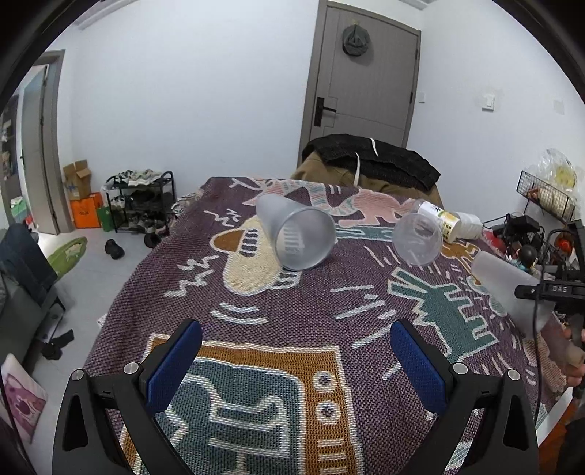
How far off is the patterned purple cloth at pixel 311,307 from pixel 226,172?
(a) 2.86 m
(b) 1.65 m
(b) 1.65 m

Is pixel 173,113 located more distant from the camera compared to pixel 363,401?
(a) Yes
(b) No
(a) Yes

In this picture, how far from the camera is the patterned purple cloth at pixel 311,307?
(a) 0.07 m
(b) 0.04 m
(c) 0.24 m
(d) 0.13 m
(c) 0.24 m

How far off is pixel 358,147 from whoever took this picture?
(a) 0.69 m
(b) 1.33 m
(a) 0.69 m

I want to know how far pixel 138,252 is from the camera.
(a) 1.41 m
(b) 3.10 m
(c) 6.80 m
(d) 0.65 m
(a) 1.41 m

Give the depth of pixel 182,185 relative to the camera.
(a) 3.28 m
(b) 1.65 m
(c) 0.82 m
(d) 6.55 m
(b) 1.65 m

